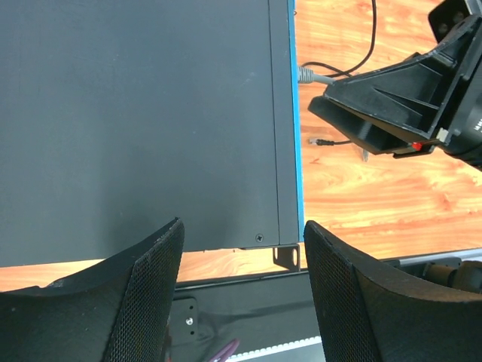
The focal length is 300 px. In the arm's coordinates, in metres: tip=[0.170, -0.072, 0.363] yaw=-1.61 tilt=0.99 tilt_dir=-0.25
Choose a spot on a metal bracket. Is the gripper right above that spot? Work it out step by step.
Metal bracket: pixel (285, 256)
Going straight down, the gripper lands at: (224, 220)
Gap right in the picture ≈ 0.050 m
Gap up in the picture ≈ -0.027 m
Picture right, in the arm's axes = (cos(yaw), sin(yaw)) = (cos(-1.61), sin(-1.61)) = (-0.039, -0.999)
Picture up, in the arm's axes = (-sin(yaw), cos(yaw)) = (0.999, -0.039)
Move = gap right × picture right + gap up × picture up = 0.050 × (-0.039, -0.999) + (-0.027) × (0.999, -0.039) = (-0.029, -0.049) m
Target = tip + move = (0.170, -0.072) + (-0.029, -0.049) = (0.141, -0.121) m
Length of the move = √((-0.029)² + (-0.049)²) = 0.057 m
Lined up (within 0.02 m)? 0.057 ≥ 0.02, so no
